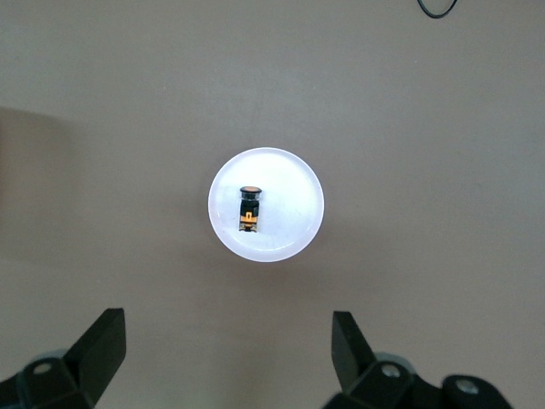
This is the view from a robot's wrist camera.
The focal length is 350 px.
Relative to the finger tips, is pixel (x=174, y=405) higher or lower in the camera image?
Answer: Lower.
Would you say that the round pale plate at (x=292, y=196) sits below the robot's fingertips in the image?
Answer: No.
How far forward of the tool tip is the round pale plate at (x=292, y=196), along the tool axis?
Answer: About 41.9 centimeters.
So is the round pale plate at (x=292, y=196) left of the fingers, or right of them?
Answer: Right.
